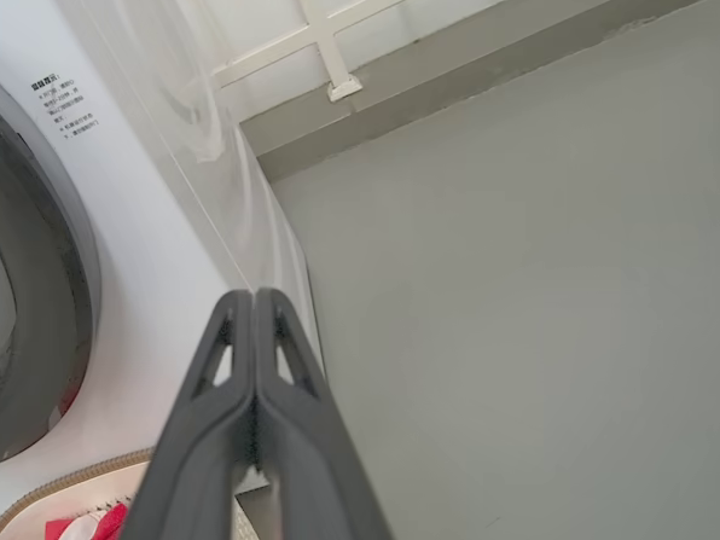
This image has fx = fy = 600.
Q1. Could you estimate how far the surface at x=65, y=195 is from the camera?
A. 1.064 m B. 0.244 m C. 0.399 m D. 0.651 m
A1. C.

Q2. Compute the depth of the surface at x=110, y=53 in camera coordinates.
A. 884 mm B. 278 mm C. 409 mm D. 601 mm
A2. C.

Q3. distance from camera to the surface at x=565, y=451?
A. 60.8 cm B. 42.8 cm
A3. A.

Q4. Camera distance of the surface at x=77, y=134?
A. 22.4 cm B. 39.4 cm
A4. B.

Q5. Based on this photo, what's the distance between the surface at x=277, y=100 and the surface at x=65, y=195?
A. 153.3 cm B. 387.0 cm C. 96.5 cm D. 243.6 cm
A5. C.

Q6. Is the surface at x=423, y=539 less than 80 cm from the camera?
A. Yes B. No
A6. A.

